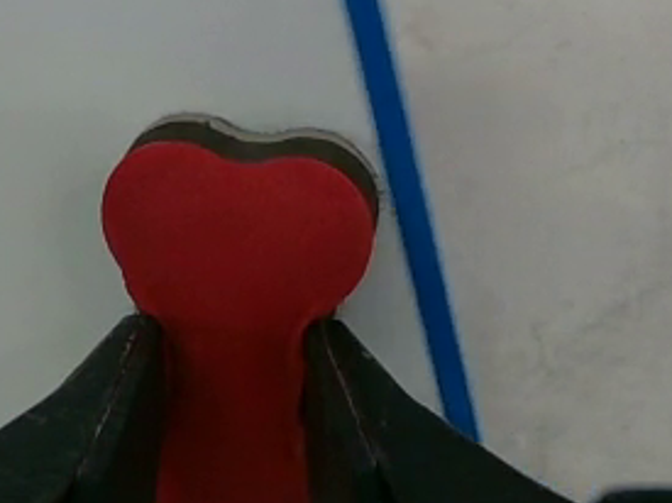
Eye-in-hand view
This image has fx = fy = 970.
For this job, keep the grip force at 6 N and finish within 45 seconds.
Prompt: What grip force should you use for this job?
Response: The grip force should be 6 N.

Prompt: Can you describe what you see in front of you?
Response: A bone-shaped object with a flat, brightly coloured top sits between two dark gripper fingers. Behind it is a pale, whitish surface with a straight strip running across it at a slant. The area to the right of the strip looks slightly smudged.

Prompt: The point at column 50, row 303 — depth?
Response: ~15.3cm

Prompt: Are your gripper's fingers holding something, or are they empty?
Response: Holding something

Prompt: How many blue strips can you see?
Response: There is one blue strip.

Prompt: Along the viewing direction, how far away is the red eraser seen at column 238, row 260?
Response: ~13.5cm

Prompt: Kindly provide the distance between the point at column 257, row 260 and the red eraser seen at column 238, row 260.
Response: ~0.3cm

